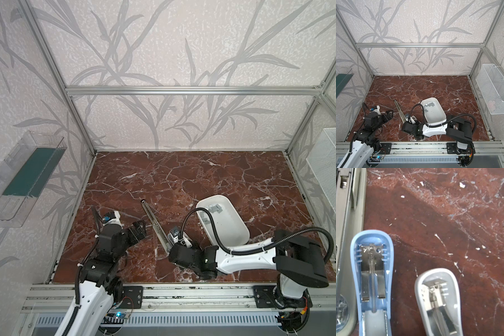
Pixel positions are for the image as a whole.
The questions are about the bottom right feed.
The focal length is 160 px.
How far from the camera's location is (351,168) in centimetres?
12.6

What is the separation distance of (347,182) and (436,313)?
116mm

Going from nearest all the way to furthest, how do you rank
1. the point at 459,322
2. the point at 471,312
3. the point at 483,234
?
the point at 459,322 → the point at 471,312 → the point at 483,234

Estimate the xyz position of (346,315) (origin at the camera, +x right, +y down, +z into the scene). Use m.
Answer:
(-0.054, 0.044, 0.110)

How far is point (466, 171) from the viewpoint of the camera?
19.6 cm

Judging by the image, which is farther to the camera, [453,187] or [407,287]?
[453,187]

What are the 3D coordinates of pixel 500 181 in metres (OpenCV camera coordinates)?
(0.081, -0.070, 0.203)

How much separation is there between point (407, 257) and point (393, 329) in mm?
58

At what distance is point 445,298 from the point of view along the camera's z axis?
0.120 metres

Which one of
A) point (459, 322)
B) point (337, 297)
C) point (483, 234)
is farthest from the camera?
point (483, 234)

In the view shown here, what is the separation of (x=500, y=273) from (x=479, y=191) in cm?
8.1

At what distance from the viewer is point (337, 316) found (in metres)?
0.096

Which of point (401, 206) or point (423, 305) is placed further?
point (401, 206)

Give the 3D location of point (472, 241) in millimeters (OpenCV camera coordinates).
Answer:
(46, -9, 171)

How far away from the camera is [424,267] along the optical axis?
0.490ft

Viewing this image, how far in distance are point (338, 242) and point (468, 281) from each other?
0.114 metres

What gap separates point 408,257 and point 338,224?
0.214 feet

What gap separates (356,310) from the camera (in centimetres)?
11.6

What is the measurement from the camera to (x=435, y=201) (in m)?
0.174

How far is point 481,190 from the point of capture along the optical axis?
0.193 metres

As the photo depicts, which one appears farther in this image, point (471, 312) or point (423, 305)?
point (471, 312)

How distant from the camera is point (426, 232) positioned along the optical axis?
16.0 centimetres

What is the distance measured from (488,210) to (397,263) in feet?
0.354
